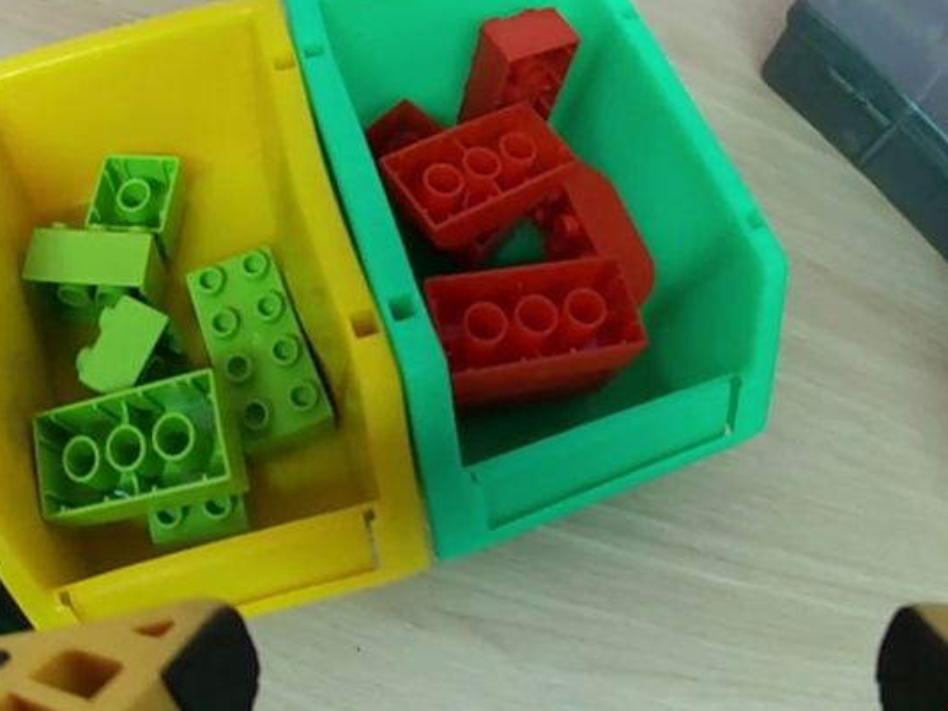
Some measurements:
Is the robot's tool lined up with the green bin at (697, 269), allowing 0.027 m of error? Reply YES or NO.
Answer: NO
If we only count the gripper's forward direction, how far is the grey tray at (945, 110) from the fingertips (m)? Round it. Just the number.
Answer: 0.27
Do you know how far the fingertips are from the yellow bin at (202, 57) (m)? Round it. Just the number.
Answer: 0.21
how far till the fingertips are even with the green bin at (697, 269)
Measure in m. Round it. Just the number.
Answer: 0.16
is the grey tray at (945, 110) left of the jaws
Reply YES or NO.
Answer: NO
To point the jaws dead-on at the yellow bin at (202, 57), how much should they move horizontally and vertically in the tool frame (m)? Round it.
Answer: left by 0.12 and up by 0.05
